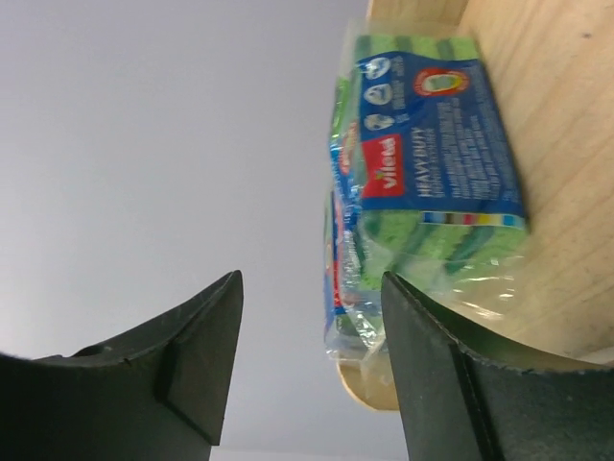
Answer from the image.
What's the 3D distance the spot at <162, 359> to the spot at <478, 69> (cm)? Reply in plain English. The straight-line distance between the spot at <162, 359> and the spot at <478, 69> is 17.5 cm.
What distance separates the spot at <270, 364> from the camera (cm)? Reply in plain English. The camera is separated from the spot at <270, 364> by 69.6 cm.
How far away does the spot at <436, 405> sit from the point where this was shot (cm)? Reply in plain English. From where the picture was taken, the spot at <436, 405> is about 8.3 cm away.
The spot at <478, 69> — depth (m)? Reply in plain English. Relative to the camera, the spot at <478, 69> sits at a depth of 0.171 m.
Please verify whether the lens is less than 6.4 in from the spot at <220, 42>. No
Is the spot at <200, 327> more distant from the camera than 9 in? No
